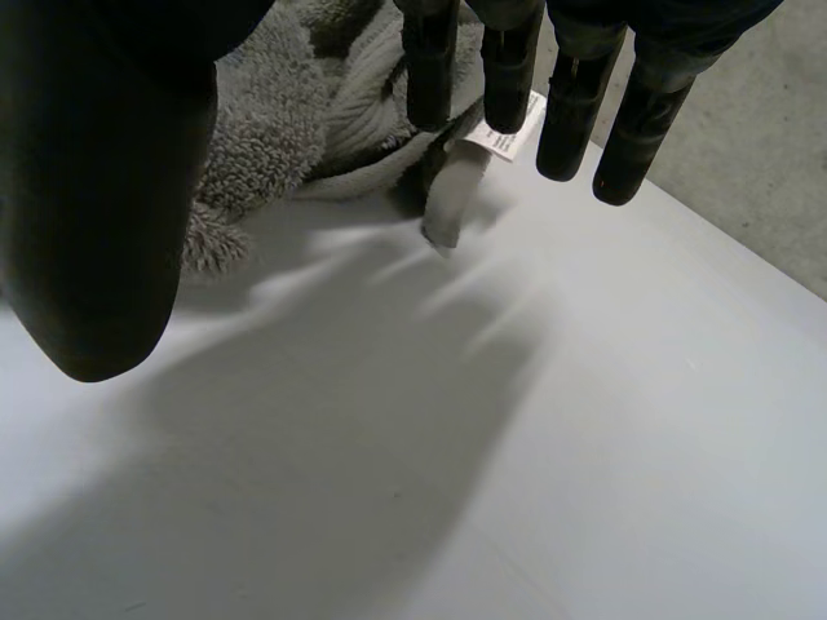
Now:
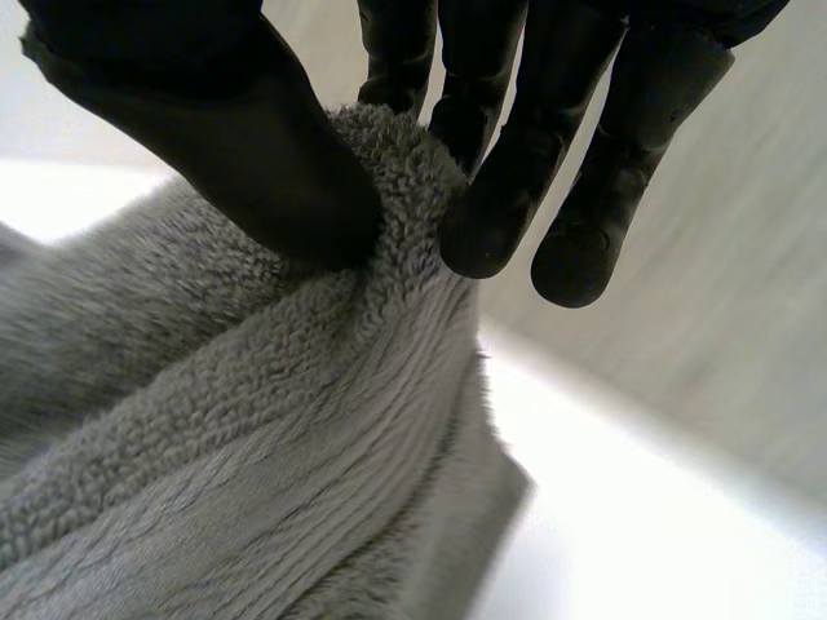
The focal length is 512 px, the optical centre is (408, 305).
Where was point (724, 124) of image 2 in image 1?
out of view
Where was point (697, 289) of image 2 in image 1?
out of view
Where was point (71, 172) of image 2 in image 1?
out of view
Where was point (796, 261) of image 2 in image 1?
out of view
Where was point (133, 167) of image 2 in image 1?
out of view
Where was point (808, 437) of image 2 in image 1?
[714, 129]
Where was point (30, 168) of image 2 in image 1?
out of view
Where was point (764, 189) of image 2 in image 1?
out of view
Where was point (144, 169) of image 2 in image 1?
out of view
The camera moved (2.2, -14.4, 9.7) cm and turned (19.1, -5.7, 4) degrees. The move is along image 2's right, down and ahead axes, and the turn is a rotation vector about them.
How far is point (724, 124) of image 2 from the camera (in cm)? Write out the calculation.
In image 1: out of view, so can't triangulate
Depth ~ 44.2 cm
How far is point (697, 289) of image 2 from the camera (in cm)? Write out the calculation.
In image 1: out of view, so can't triangulate
Depth ~ 47.1 cm
